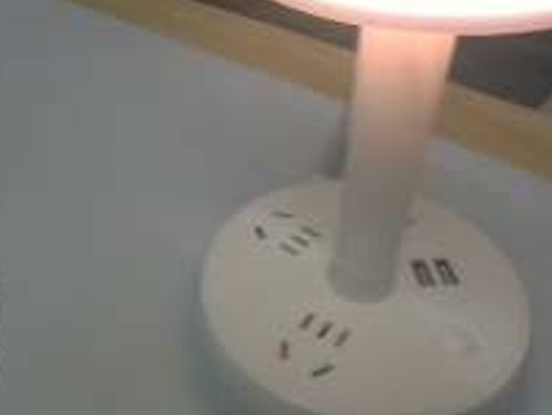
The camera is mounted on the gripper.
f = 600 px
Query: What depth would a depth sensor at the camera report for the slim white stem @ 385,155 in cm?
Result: 17.0 cm
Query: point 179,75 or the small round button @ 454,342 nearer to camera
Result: the small round button @ 454,342
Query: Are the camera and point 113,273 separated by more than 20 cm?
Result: yes
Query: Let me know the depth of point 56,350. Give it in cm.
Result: 22.0 cm
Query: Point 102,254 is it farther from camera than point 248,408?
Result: yes
